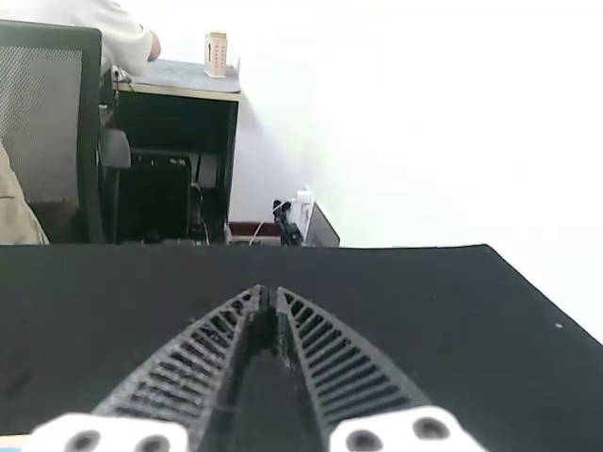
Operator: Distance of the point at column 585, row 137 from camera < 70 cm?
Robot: Yes.
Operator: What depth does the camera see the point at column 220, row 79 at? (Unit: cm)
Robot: Its depth is about 164.1 cm.
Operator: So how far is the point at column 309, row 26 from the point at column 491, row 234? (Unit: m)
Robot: Around 0.969 m, point to point.
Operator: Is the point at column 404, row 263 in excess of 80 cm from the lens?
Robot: No.
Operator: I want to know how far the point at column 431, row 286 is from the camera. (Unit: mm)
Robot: I'd say 495 mm.
